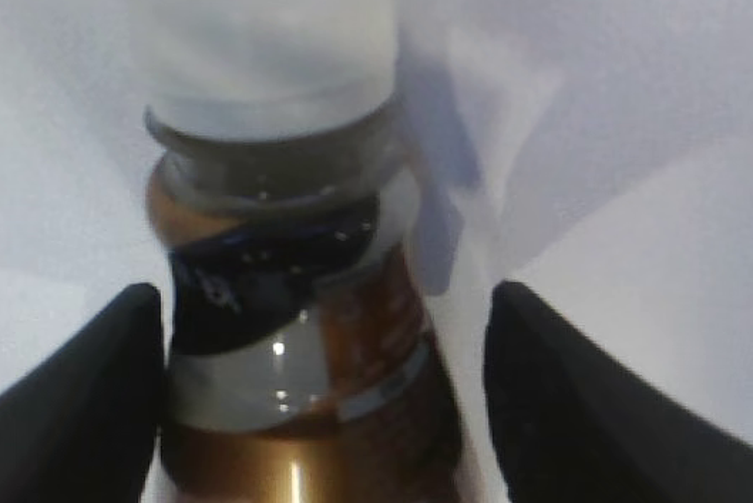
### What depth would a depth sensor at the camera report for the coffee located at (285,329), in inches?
3.4

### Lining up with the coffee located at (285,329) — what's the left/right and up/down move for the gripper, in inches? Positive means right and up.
[-0.2, 0.8]

